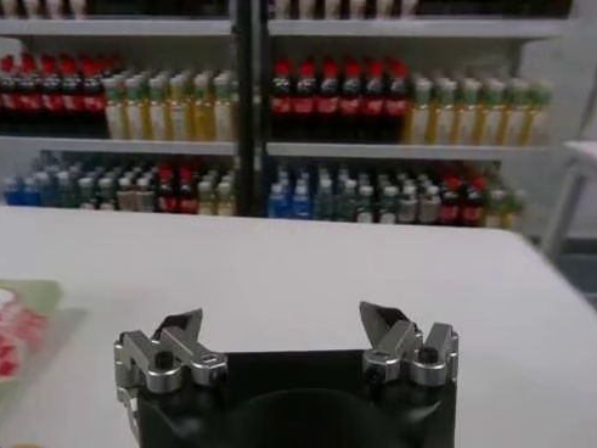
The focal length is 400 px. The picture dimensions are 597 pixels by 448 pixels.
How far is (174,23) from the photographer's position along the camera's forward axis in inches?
45.73

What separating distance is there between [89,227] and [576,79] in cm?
132.9

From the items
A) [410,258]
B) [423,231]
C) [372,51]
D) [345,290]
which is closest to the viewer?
[345,290]

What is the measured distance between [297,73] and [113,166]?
0.803 m

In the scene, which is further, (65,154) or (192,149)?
(65,154)

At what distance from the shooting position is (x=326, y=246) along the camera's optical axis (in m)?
0.575

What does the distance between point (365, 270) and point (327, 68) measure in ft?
2.977

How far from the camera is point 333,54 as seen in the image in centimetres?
144.5

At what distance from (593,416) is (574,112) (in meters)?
1.123

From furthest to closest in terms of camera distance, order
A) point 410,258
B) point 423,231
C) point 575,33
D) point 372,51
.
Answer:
point 372,51 → point 575,33 → point 423,231 → point 410,258

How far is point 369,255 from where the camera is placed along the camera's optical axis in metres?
0.559

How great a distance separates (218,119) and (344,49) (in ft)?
1.747

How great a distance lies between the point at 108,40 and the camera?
143.8 centimetres

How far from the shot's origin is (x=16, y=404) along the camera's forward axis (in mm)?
318

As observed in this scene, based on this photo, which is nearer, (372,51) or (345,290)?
(345,290)

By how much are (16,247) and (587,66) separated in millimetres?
1426

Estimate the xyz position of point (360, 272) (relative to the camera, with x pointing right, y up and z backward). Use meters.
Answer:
(0.078, -0.061, -0.521)

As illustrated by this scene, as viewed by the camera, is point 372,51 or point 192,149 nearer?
point 192,149

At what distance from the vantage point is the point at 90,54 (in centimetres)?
145.8

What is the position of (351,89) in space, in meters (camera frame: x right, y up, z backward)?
(0.163, 0.413, -1.258)

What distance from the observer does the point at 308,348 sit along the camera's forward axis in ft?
1.304

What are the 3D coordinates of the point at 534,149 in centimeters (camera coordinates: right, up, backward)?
(72.4, 23.0, -128.3)

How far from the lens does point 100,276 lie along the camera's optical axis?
48.5 centimetres
